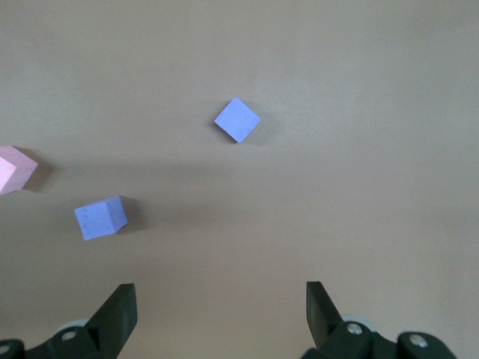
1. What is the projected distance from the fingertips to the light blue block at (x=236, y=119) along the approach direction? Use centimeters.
37 centimeters.
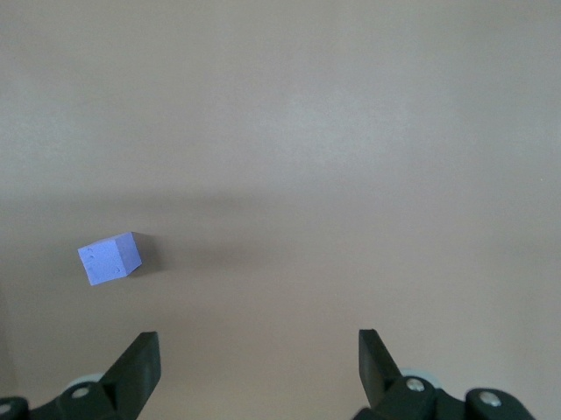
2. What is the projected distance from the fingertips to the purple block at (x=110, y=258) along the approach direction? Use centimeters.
35 centimeters.
